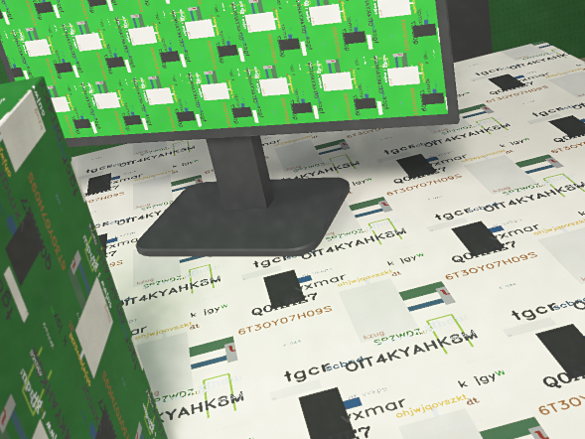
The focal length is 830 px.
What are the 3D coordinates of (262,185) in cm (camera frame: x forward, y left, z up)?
(93.6, 3.4, 3.9)

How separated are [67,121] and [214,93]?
0.198 m

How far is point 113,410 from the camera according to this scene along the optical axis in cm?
49.6

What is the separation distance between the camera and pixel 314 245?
2.815ft

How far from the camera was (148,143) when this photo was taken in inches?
49.28

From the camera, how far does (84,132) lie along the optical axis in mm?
963

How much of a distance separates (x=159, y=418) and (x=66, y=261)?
0.581ft

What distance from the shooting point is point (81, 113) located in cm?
95.1

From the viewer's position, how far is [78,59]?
36.05 inches

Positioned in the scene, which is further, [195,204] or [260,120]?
[195,204]

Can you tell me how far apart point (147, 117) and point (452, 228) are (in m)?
0.357

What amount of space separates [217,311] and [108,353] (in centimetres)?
29.0

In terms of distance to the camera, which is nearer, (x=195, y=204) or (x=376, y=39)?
(x=376, y=39)

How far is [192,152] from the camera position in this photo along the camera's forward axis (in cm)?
118.2

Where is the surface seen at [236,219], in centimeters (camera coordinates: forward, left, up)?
(93.9, 6.3, 0.1)

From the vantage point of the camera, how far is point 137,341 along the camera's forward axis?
773 mm

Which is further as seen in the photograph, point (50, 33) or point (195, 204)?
point (195, 204)
